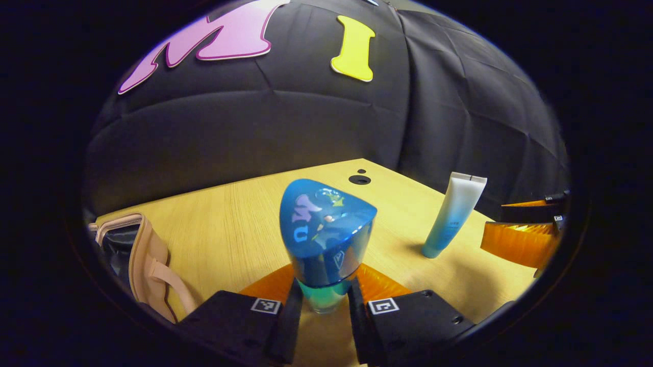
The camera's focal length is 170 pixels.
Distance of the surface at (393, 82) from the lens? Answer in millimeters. It's about 397 millimeters away.
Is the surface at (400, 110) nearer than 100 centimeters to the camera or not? yes
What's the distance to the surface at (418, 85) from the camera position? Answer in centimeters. 42.0 centimeters from the camera.
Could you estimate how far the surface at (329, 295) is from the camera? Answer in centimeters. Maybe 8.0 centimeters.
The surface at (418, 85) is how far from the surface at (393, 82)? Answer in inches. Straight line: 5.1 inches.
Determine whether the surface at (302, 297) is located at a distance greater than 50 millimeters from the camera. yes
